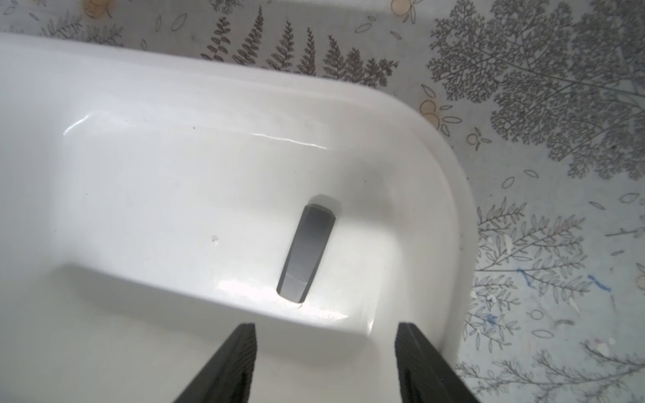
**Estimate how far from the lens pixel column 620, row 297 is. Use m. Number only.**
0.139

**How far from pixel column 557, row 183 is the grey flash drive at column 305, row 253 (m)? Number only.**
0.142

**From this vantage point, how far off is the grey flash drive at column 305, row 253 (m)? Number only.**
0.151

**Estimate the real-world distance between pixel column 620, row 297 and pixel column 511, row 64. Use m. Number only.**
0.132

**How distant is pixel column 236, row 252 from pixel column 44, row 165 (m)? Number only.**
0.132

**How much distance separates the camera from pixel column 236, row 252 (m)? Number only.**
0.161

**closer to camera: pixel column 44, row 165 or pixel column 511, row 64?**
pixel column 511, row 64

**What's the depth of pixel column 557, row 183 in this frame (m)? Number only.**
0.135

